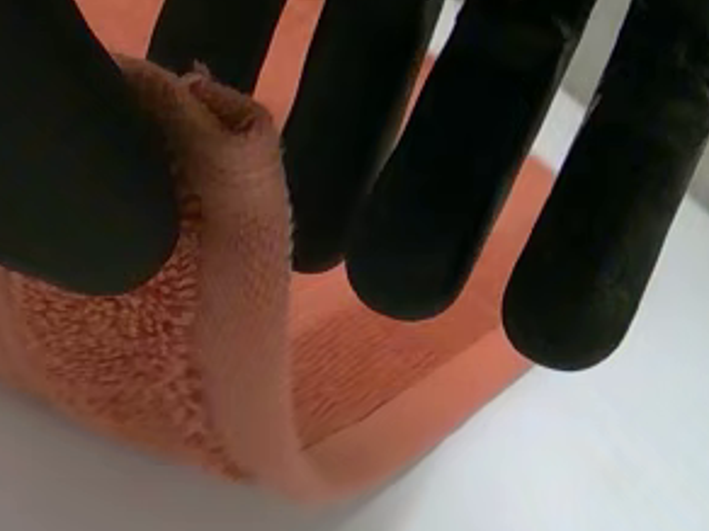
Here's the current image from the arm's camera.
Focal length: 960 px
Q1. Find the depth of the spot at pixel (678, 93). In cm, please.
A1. 12.4 centimetres

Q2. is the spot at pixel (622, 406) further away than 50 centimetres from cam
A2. no

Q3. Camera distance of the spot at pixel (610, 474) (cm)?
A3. 29.3 centimetres

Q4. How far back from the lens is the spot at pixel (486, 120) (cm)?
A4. 13.2 centimetres

